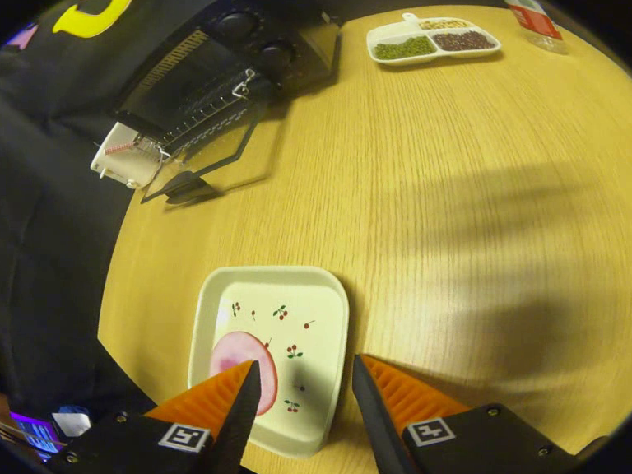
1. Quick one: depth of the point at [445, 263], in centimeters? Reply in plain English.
I'd say 14.0cm.
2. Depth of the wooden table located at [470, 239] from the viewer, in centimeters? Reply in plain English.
Around 13.6cm.
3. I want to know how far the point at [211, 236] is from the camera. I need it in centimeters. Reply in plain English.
Maybe 28.3cm.
